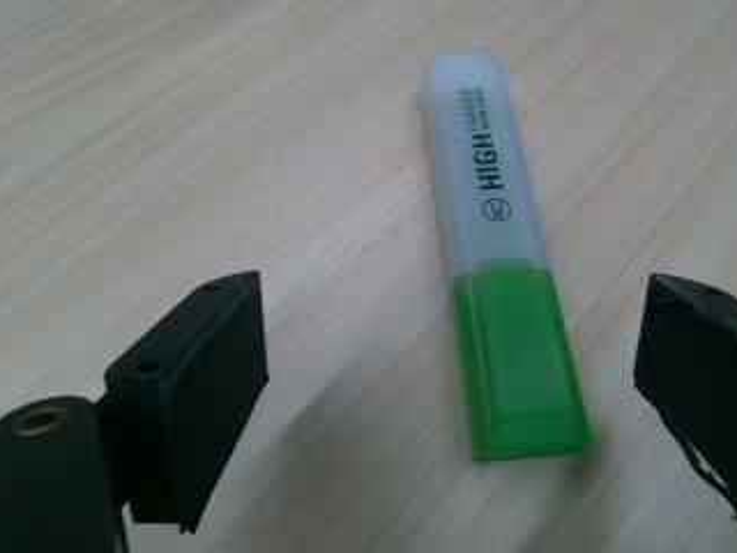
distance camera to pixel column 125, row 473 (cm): 6.8
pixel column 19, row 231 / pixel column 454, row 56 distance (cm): 13.8
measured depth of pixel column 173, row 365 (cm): 6.7
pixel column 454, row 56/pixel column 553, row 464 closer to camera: pixel column 553, row 464
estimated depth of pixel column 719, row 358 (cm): 7.0
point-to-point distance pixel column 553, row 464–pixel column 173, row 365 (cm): 8.2
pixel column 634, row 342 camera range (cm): 11.8
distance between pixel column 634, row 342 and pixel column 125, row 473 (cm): 11.0
